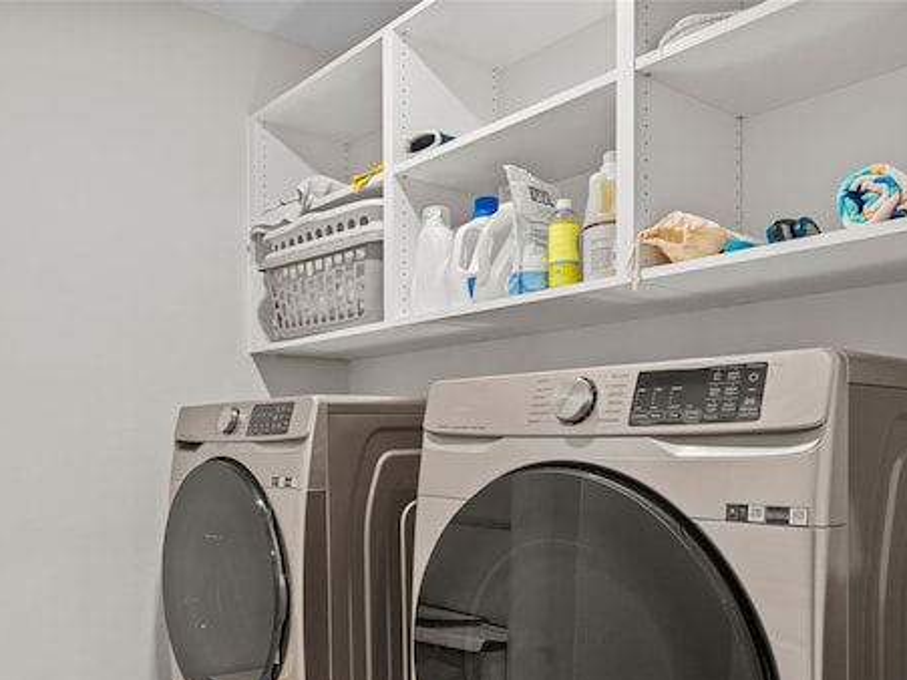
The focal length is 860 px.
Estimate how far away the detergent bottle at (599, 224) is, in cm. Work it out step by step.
Edge pixels: (604, 152), (604, 277)
Real span ~ 24.7 cm
Span in pixels = 277 - 152 = 125 px
Depth = focal length * real span / span in pixels = 860 * 24.7 / 125 = 169.9 cm
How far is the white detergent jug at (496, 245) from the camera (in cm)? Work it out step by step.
Edge pixels: (501, 202), (490, 300)
Real span ~ 22.0 cm
Span in pixels = sqrt((501 - 490)**2 + (300 - 202)**2) = 99 px
Depth = focal length * real span / span in pixels = 860 * 22.0 / 99 = 191.1 cm
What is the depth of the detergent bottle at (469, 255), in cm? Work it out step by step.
Edge pixels: (485, 194), (456, 300)
Real span ~ 25.8 cm
Span in pixels = sqrt((485 - 456)**2 + (300 - 194)**2) = 110 px
Depth = focal length * real span / span in pixels = 860 * 25.8 / 110 = 201.7 cm
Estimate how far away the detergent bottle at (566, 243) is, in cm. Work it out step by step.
Edge pixels: (564, 198), (563, 287)
Real span ~ 18.1 cm
Span in pixels = sqrt((564 - 563)**2 + (287 - 198)**2) = 89 px
Depth = focal length * real span / span in pixels = 860 * 18.1 / 89 = 174.9 cm
